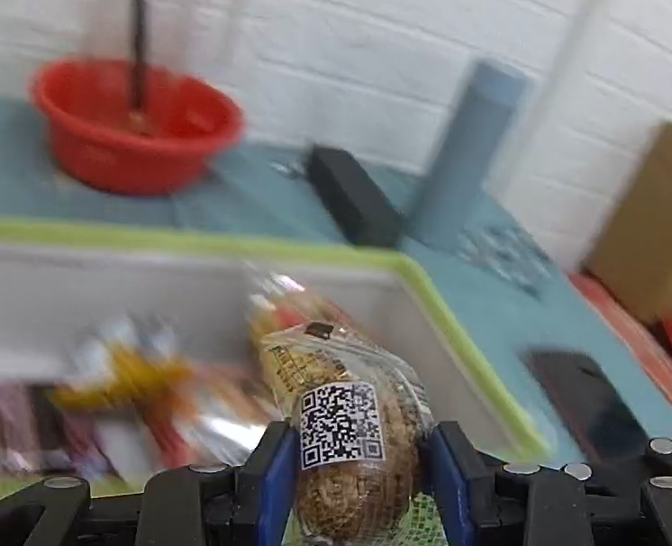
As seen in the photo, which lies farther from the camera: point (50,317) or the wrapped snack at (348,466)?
Point (50,317).
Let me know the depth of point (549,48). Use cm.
Roughly 75 cm.
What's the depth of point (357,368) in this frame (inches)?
Roughly 6 in.
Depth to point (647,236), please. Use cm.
Roughly 88 cm.
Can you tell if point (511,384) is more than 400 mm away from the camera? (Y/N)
Y.
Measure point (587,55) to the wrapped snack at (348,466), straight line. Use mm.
Roughly 769 mm.
